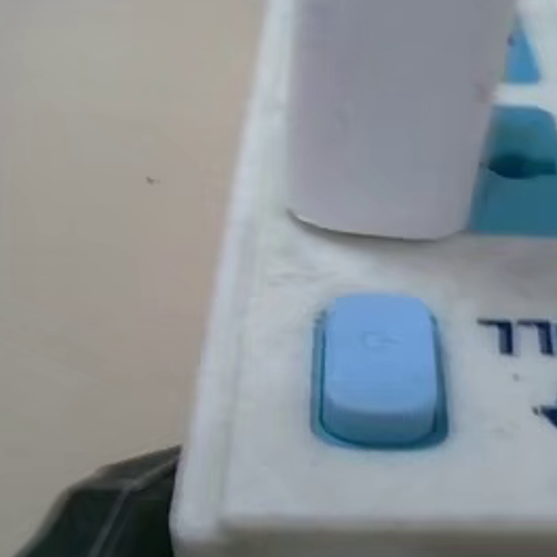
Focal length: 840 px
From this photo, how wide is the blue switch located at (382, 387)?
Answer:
It's about 11mm across.
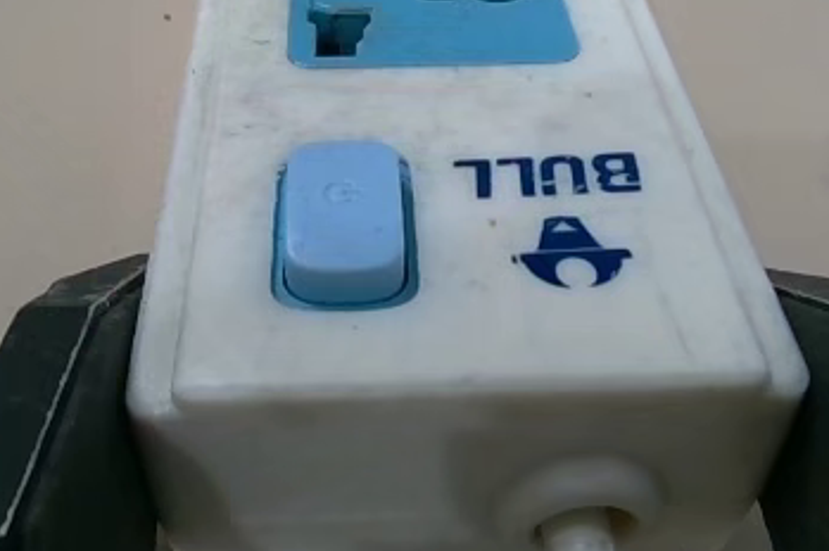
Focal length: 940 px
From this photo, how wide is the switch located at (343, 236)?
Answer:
It's about 10mm across.
